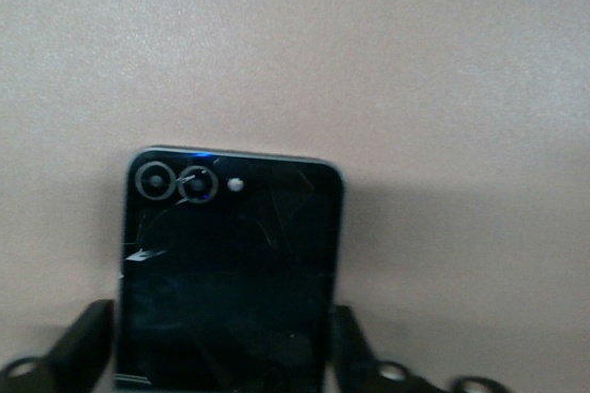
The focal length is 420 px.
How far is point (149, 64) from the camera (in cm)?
14.2
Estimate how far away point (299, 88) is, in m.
0.145
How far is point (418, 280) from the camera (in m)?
0.154
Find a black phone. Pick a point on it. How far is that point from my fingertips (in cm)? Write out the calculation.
Where the fingertips would meet: pixel (222, 318), depth ≈ 16.4 cm
Black phone: pixel (229, 251), depth ≈ 13.3 cm
Ahead = object depth - fingertip depth = 13.3 - 16.4 = -3.1 cm
Right of the fingertips ≈ 0.4 cm
Down from the fingertips ≈ -3.3 cm
Distance = √(ahead² + right² + down²) = √((-3.1)² + 0.4² + (-3.3)²) = 4.5 cm
